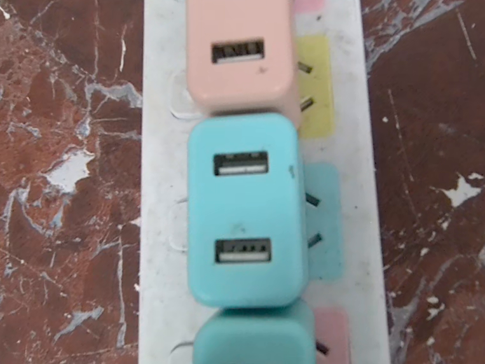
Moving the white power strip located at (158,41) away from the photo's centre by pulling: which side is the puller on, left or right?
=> left
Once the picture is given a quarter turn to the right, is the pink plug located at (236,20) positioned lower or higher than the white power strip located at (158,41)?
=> lower
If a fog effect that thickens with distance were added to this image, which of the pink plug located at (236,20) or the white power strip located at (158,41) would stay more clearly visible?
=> the pink plug
